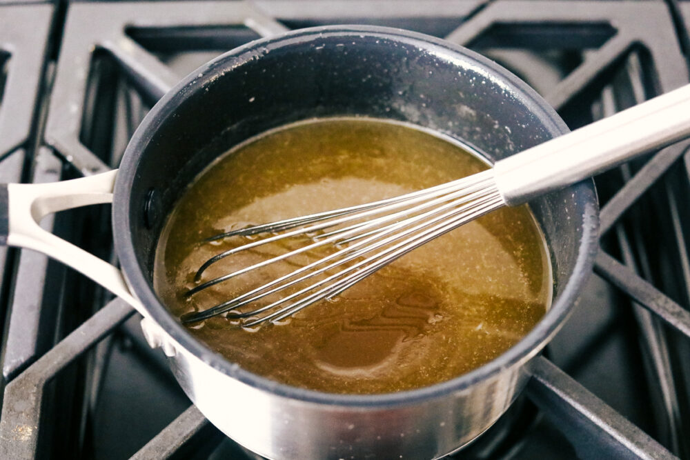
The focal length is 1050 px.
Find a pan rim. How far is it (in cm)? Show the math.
Pixel: (309, 394)
Opposite edges: (116, 194), (592, 256)
Span in pixels = sqrt((592 - 116)^2 + (256 - 194)^2) = 480 px
True span ≈ 17.0 cm
Distance from the camera = focal length * true span / span in pixels = 1050 * 17.0 / 480 = 37.2 cm
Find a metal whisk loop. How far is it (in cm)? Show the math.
Pixel: (366, 241)
Opposite edges: (181, 318), (496, 189)
Span in pixels = sqrt((496 - 181)^2 + (318 - 189)^2) = 340 px
True span ≈ 13.6 cm
Distance from the camera = focal length * true span / span in pixels = 1050 * 13.6 / 340 = 42.0 cm
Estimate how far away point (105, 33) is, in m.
0.52
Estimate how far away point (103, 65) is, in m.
0.52
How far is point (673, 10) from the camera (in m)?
0.53
